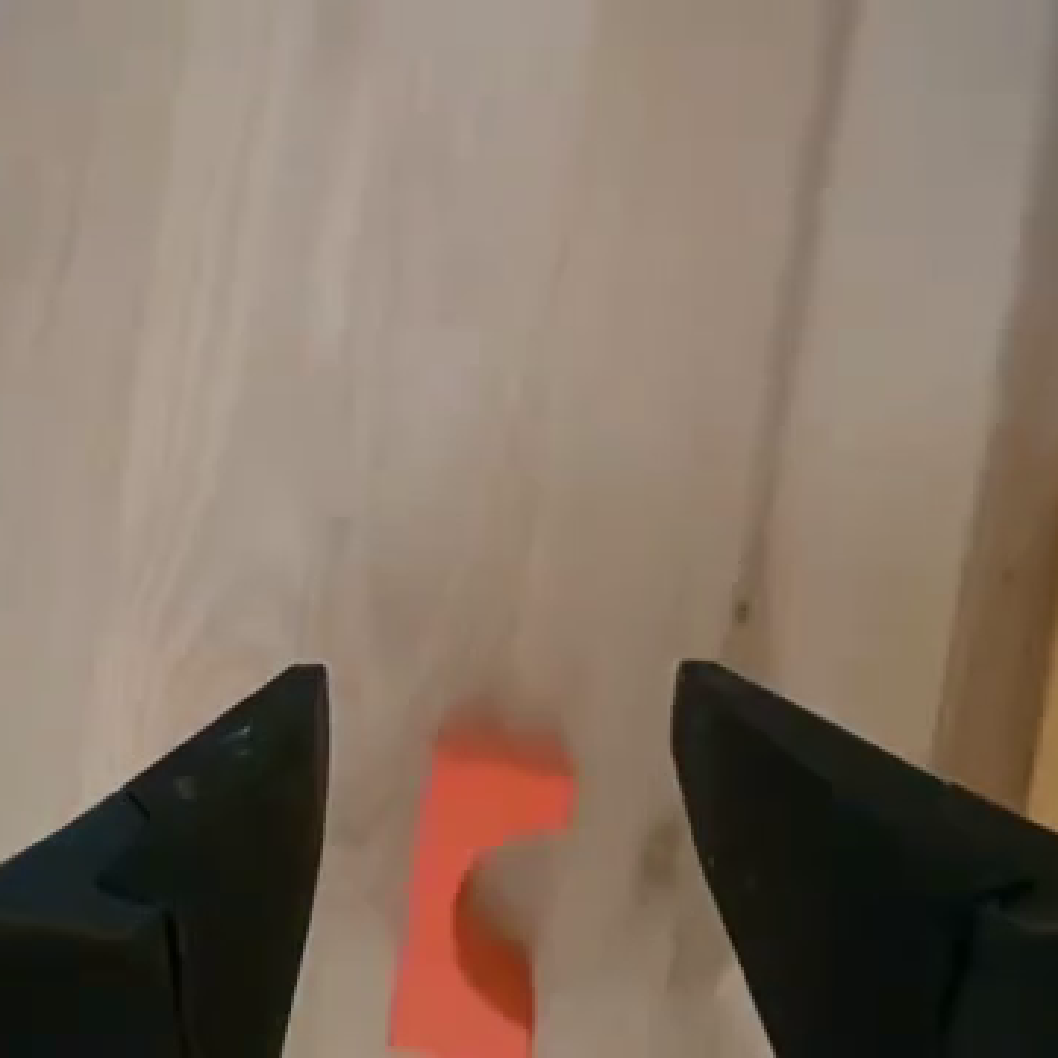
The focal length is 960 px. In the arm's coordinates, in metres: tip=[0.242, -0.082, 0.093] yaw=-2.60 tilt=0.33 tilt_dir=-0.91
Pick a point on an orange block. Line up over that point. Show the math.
Orange block: pixel (436, 906)
Spot straight below the gripper: (484, 618)
Offset right in the picture ≈ -0.011 m
Offset up in the picture ≈ -0.057 m
Picture right, in the arm's axes = (cos(yaw), sin(yaw)) = (cos(-2.60), sin(-2.60)) = (-0.857, -0.516)
Picture up, in the arm's axes = (-sin(yaw), cos(yaw)) = (0.516, -0.857)
Move = offset right × picture right + offset up × picture up = -0.011 × (-0.857, -0.516) + (-0.057) × (0.516, -0.857) = (-0.020, 0.055) m
New position = tip + move = (0.242, -0.082) + (-0.020, 0.055) = (0.222, -0.027) m
Length of the move = √((-0.020)² + 0.055²) = 0.059 m
Lined up to begin with (within 0.02 m)? 0.059 ≥ 0.02, so no
